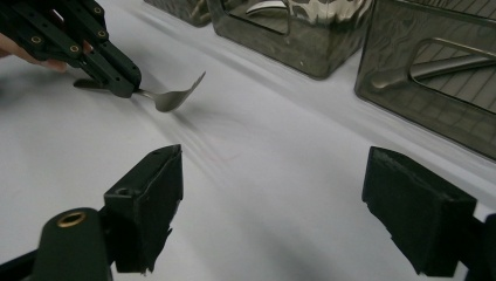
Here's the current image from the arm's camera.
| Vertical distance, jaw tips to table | 2.1 in |
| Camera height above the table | 5.8 in |
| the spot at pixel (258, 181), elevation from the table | 0.0 in |
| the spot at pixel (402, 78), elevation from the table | 1.2 in |
